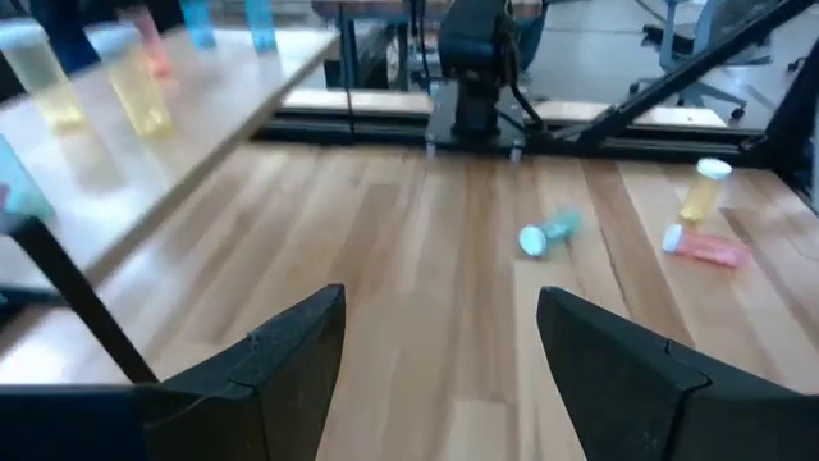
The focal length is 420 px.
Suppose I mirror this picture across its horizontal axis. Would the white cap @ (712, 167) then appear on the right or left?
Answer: right
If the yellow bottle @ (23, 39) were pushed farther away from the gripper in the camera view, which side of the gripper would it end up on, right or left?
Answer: left
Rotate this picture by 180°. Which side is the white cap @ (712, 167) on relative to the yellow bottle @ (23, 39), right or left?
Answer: left
